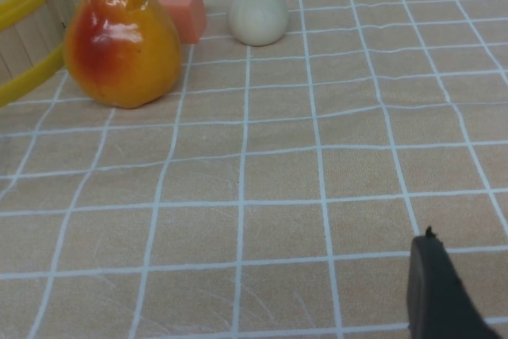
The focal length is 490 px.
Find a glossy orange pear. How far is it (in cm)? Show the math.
Position in the image: (120, 40)
Edges: (71, 74), (166, 12)
Span in pixels = sqrt((166 - 71)^2 + (74 - 12)^2) = 113 px
Actual span ≈ 7.8 cm
Distance = focal length * actual span / span in pixels = 490 * 7.8 / 113 = 33.8 cm
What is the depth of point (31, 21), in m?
0.370
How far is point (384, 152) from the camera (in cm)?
31.3
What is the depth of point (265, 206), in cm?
28.6
